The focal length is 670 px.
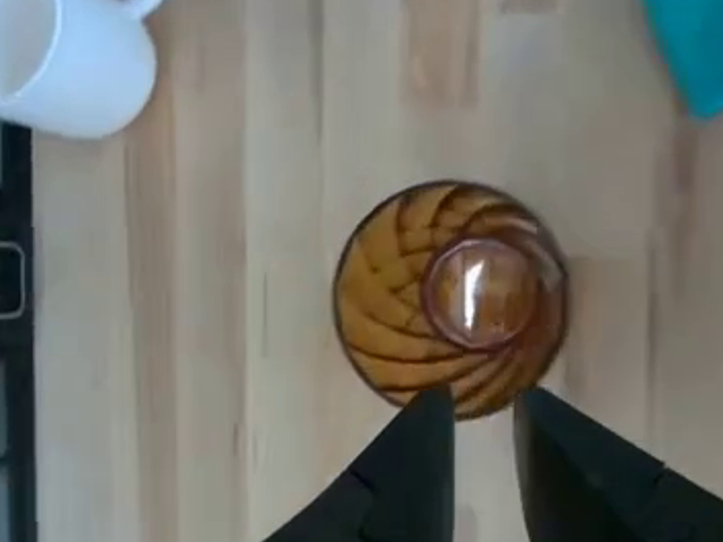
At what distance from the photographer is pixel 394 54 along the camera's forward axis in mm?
370

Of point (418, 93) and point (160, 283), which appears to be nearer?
point (418, 93)

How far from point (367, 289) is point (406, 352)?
0.028 meters

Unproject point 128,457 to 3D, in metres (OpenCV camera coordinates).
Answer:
(-0.139, 0.112, 0.415)

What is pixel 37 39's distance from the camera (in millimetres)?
362

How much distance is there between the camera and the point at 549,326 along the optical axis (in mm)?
231

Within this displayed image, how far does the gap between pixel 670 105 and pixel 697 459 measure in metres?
0.181

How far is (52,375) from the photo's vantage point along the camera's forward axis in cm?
43.0

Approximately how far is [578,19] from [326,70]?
138 mm

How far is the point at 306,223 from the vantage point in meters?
0.383

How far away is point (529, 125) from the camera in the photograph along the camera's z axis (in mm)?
348

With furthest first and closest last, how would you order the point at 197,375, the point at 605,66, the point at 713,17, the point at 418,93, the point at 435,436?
the point at 197,375
the point at 418,93
the point at 605,66
the point at 713,17
the point at 435,436

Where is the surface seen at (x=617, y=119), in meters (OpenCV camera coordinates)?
(0.132, -0.078, 0.335)

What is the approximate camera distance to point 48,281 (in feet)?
1.414

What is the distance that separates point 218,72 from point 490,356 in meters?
0.253

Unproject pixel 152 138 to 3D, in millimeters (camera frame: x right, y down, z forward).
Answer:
(-121, -78, 412)

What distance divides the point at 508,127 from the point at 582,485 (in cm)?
30.0

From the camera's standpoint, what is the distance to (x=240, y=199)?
1.296ft

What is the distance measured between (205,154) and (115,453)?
0.187m

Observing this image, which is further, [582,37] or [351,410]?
[351,410]

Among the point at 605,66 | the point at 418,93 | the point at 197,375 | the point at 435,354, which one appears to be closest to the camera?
the point at 435,354

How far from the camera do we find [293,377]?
0.385 metres

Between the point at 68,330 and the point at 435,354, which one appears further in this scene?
the point at 68,330
